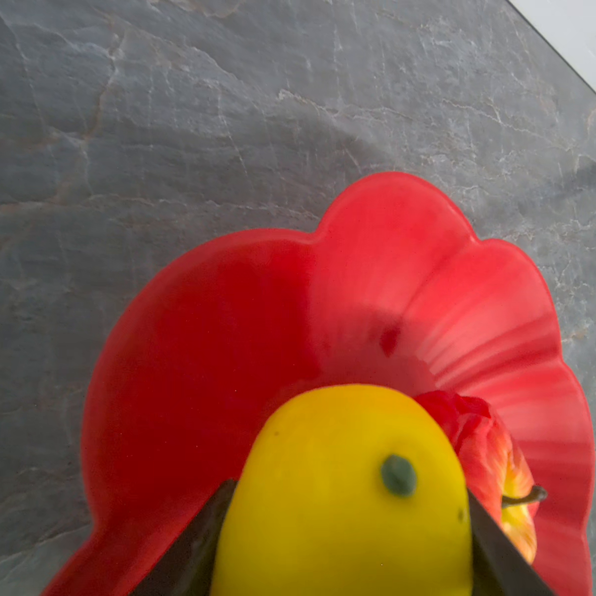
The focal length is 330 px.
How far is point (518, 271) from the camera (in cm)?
17.1
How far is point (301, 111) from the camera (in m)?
0.169
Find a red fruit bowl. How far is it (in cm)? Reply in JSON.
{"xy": [386, 301], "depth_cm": 16.3}
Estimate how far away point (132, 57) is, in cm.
13.0
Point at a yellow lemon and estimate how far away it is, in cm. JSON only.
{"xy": [349, 516], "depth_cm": 6.3}
